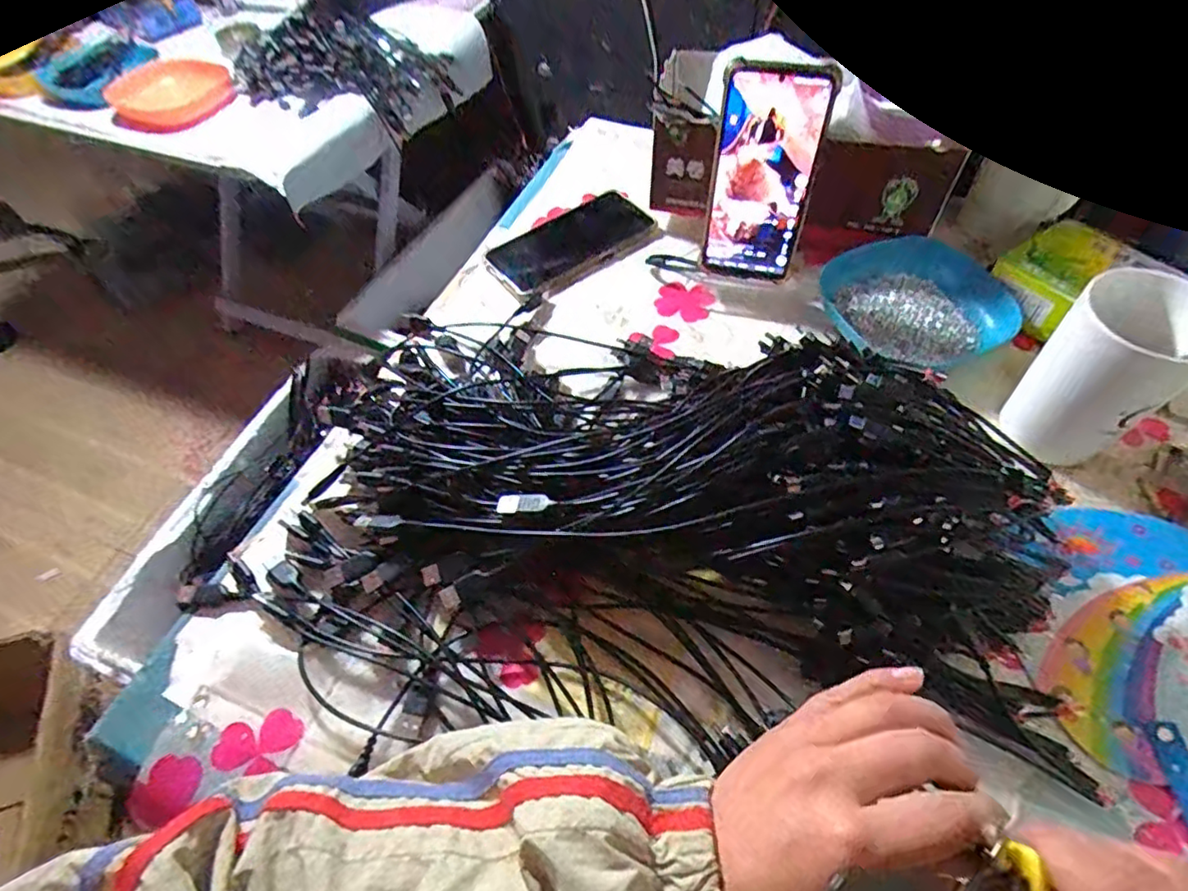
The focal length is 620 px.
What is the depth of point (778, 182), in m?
0.48
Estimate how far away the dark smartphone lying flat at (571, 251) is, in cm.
59.9
